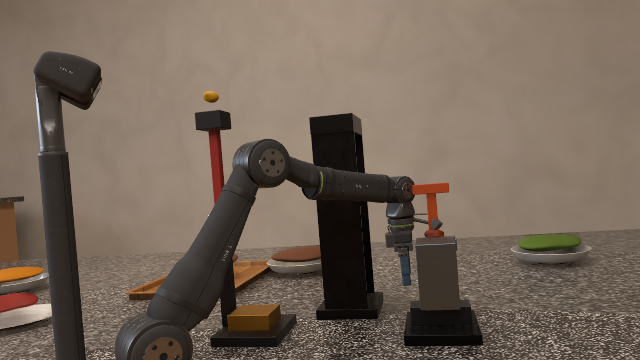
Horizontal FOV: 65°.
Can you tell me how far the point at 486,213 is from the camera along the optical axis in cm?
339.0

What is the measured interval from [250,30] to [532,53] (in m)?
1.98

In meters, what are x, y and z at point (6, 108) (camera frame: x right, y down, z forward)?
(-2.613, -0.596, 4.167)

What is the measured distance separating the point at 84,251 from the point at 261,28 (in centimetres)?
227.7

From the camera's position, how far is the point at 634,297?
4.451 feet

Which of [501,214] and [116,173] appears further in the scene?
[116,173]

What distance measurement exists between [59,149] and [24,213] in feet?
12.35

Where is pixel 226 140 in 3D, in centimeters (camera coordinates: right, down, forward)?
(-70.5, -29.8, 376.7)

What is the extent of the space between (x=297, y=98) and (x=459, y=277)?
2202mm

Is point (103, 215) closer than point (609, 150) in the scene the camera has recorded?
No

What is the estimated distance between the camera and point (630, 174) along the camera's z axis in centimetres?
320.0

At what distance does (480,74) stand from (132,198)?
9.063 ft

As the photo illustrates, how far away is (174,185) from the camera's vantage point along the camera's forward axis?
3866 mm

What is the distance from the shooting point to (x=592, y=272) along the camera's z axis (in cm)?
167.9

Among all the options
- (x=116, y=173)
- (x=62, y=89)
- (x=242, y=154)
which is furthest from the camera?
(x=116, y=173)

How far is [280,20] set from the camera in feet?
11.99

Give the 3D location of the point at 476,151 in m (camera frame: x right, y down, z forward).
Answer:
(1.062, -0.193, 3.393)

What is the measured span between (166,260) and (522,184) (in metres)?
2.31

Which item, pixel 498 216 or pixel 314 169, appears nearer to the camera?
pixel 314 169

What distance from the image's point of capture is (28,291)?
7.066ft

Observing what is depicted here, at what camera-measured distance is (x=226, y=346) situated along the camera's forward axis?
1214 mm

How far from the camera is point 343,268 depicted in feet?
4.49

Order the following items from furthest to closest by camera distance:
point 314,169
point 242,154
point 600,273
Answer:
1. point 600,273
2. point 314,169
3. point 242,154
